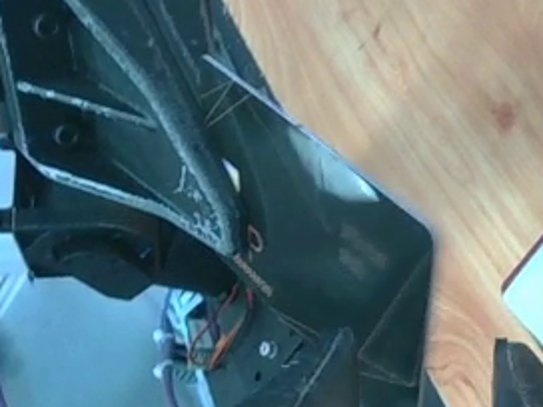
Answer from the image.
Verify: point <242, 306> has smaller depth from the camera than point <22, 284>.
Yes

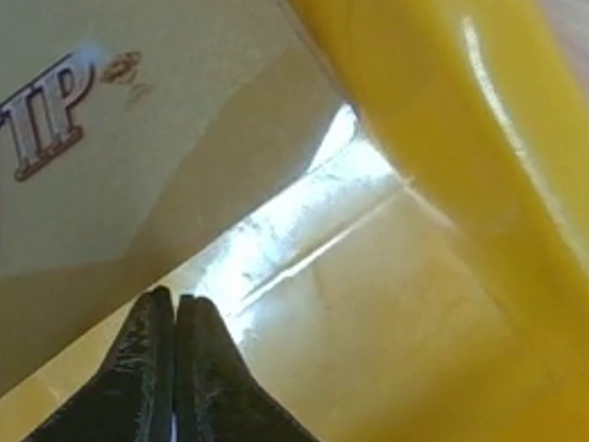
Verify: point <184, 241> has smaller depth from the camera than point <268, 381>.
Yes

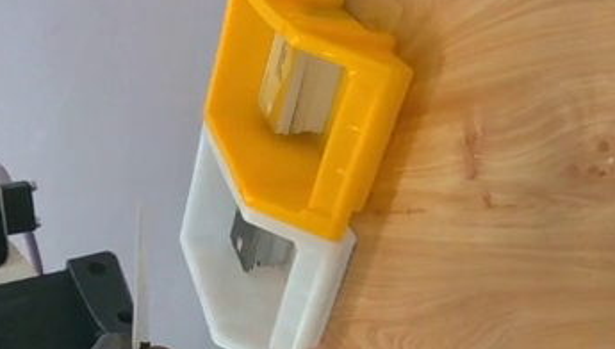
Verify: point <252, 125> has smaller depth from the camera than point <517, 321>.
No

